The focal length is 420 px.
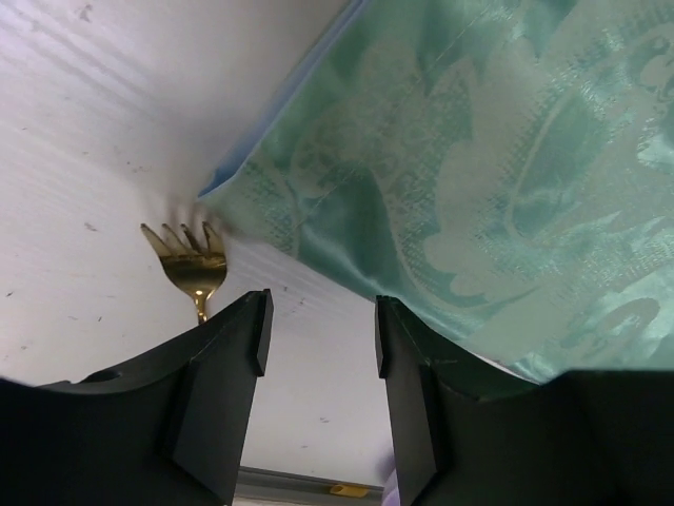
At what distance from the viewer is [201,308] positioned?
0.174m

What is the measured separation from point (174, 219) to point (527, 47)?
4.83 inches

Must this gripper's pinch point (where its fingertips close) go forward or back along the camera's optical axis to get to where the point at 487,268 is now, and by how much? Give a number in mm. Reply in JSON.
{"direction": "forward", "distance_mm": 26}

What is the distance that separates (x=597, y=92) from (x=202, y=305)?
162 millimetres

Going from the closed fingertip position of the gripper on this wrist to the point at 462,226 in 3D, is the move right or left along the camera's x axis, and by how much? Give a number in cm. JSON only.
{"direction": "right", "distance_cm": 5.4}

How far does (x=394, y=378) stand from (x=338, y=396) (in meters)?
0.148

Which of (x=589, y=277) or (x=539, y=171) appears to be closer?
(x=539, y=171)

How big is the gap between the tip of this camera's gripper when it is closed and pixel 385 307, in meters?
0.029

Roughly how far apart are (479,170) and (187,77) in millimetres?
97

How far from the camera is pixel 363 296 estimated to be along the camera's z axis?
0.185 m

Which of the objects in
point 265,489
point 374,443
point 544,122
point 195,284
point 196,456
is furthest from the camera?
point 265,489

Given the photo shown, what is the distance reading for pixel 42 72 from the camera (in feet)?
0.346

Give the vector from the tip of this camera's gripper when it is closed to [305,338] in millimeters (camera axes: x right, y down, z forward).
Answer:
(-9, 23, 53)

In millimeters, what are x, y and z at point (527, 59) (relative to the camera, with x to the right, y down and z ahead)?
(55, -57, 119)

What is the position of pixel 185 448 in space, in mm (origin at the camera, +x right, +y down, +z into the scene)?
(-28, 36, 77)

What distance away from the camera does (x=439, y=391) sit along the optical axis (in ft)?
0.220

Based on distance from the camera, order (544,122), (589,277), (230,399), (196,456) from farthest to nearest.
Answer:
(589,277), (544,122), (230,399), (196,456)

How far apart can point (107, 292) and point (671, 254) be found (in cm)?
25.1

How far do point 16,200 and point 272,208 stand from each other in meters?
0.080

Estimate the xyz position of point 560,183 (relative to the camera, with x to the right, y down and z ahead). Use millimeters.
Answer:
(83, -27, 153)

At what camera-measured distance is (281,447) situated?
28.8 cm

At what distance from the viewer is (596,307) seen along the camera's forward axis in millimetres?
210

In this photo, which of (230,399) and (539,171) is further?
(539,171)

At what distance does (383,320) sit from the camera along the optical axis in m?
0.137

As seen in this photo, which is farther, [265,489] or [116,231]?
[265,489]

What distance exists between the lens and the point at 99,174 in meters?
0.127

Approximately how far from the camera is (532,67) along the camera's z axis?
0.397 feet
